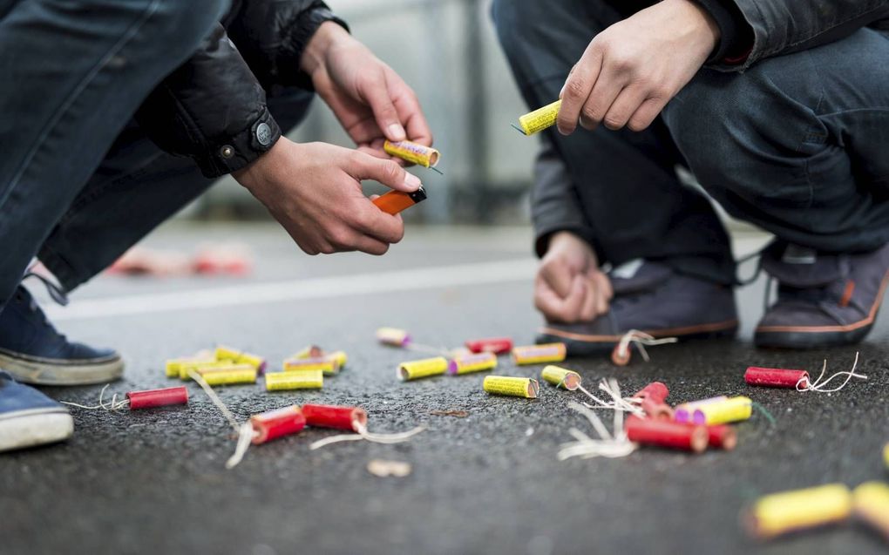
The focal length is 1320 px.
The maximum extent of the black shoe at (651, 311) is roughly 0.28 m.
The estimated width of the black jacket sleeve at (211, 110) is 0.14 m.
The width across the black shoe at (651, 311) works out to 0.11 m.
